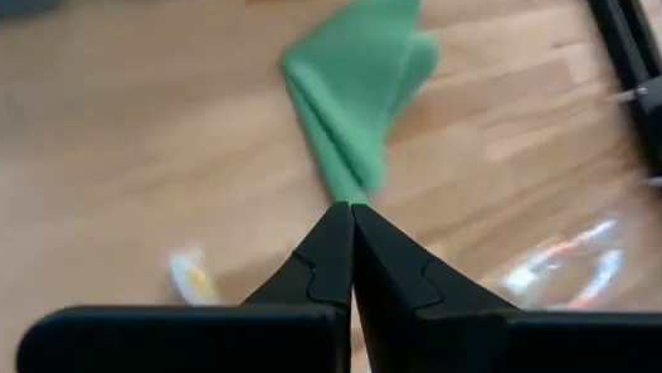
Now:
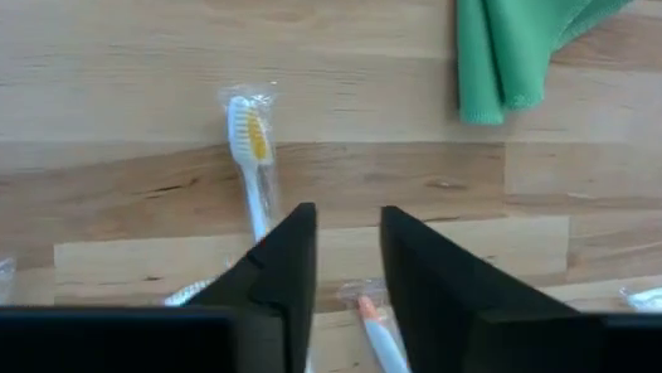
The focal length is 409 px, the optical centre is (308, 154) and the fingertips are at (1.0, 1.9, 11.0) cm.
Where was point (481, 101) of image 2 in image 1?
[348, 191]
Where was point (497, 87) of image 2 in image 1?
[355, 179]
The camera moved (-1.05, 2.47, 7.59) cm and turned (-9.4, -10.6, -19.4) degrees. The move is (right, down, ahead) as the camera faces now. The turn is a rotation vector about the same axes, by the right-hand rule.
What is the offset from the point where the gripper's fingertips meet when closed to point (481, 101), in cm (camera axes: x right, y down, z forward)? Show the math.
In image 1: (348, 191)
Lens distortion: small
With the camera's turn undone = (348, 191) rotated by (9.4, 10.6, 19.4) degrees = (421, 150)
Shift in x = 421 − 481 = -60 px
Pixels from centre = 421 − 308 = 113 px
Depth = (focal length × move right − pixels from centre × move ahead) ÷ shift = (409 × (-1.05) − 113 × 7.59) ÷ (-60) = (-429.45 − 857.67) ÷ (-60) = -1287.12 ÷ (-60) = 21.5 cm
Right of the camera = (x − centre x) × depth ÷ focal length = (481 − 308) × 21.5 ÷ 409 = 9.1 cm
Down from the camera = (y − centre y) × depth ÷ focal length = (101 − 154) × 21.5 ÷ 409 = -2.8 cm
Offset = (right, down, depth) − fingertips = (9.1, -2.8, 21.5) − (1.0, 1.9, 11.0) = (8.1, -4.7, 10.5) cm
Would closing now pinch that exact spot? no
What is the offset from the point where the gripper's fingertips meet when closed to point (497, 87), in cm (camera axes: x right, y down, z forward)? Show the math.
In image 1: (355, 179)
Lens distortion: small
With the camera's turn undone = (355, 179) rotated by (9.4, 10.6, 19.4) degrees = (433, 140)
Shift in x = 433 − 497 = -64 px
Pixels from centre = 433 − 308 = 125 px
Depth = (focal length × move right − pixels from centre × move ahead) ÷ shift = (409 × (-1.05) − 125 × 7.59) ÷ (-64) = (-429.45 − 948.75) ÷ (-64) = -1378.2 ÷ (-64) = 21.5 cm
Right of the camera = (x − centre x) × depth ÷ focal length = (497 − 308) × 21.5 ÷ 409 = 9.9 cm
Down from the camera = (y − centre y) × depth ÷ focal length = (87 − 154) × 21.5 ÷ 409 = -3.5 cm
Offset = (right, down, depth) − fingertips = (9.9, -3.5, 21.5) − (1.0, 1.9, 11.0) = (8.9, -5.4, 10.5) cm
Would closing now pinch that exact spot? no
